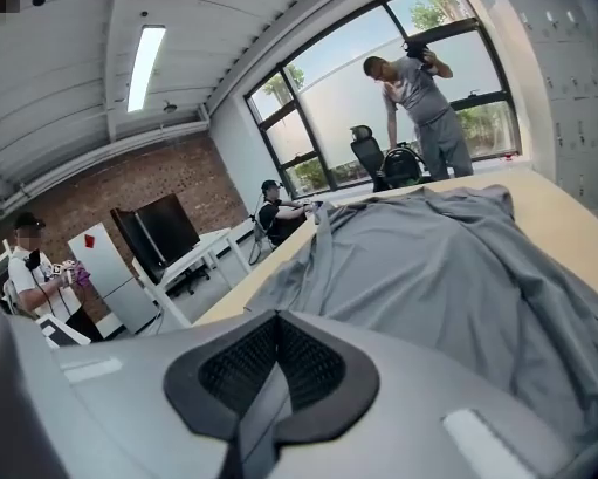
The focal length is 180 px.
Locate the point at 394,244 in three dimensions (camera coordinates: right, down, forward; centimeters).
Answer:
(23.5, 1.4, 41.1)

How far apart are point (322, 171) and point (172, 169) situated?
2.667m

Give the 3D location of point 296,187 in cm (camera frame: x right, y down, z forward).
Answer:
(-3.4, -95.0, 316.4)

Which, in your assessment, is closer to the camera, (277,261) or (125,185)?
(277,261)

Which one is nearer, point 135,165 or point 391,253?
point 391,253

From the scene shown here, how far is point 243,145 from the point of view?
9.266ft

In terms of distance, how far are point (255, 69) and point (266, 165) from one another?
1548 millimetres

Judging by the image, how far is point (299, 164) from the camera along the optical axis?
2839 mm

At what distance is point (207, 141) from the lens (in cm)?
304.0

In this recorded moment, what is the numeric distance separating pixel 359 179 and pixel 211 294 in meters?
2.622

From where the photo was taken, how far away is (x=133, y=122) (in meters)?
1.733

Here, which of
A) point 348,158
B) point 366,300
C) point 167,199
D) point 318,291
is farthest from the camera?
point 348,158

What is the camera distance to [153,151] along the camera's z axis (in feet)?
7.431

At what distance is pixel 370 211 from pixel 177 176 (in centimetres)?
334.3

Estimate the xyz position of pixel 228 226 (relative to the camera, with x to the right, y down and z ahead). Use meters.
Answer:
(-1.459, -0.259, 3.477)

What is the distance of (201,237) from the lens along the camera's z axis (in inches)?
63.89

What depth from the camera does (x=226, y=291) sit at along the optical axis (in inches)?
80.42

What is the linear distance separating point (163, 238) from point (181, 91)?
249.6cm

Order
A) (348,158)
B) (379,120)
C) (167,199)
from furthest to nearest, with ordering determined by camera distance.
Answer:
(348,158) > (379,120) > (167,199)

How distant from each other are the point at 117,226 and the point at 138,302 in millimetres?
1981

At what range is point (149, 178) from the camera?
2.259 meters

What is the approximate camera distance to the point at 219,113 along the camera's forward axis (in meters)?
2.639

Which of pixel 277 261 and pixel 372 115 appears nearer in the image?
pixel 277 261
